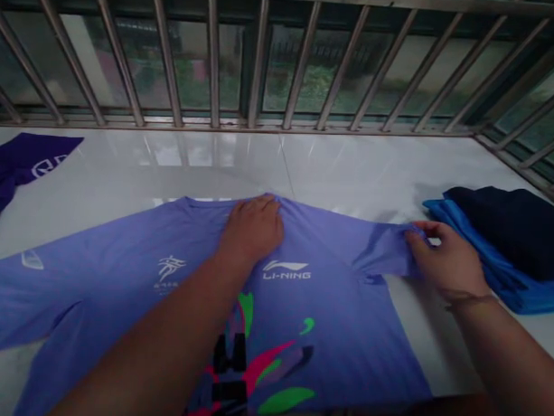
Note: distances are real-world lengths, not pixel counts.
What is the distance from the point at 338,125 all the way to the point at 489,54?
1.523ft

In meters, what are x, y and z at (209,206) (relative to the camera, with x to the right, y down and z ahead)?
(-0.134, -0.006, 0.560)

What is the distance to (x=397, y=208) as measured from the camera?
1138 mm

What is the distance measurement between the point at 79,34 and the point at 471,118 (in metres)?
2.396

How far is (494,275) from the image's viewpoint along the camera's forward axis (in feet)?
1.718

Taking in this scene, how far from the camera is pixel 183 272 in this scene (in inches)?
19.22

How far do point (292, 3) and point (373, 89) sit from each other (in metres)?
0.328

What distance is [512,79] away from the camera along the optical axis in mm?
726

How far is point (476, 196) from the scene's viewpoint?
22.62 inches

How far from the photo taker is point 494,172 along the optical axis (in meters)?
0.782

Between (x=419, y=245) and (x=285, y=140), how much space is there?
510 millimetres

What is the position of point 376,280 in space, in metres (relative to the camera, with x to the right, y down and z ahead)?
(0.158, 0.147, 0.513)

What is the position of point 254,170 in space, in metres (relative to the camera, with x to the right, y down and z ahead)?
(-0.075, -0.163, 0.927)

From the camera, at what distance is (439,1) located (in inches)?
17.96

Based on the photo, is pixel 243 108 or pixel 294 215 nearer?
pixel 294 215

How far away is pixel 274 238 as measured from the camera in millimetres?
503

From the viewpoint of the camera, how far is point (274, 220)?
51.9 centimetres

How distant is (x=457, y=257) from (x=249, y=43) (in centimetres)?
66.7

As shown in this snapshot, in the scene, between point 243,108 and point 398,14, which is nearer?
point 398,14

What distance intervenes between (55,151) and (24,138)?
4.36 inches
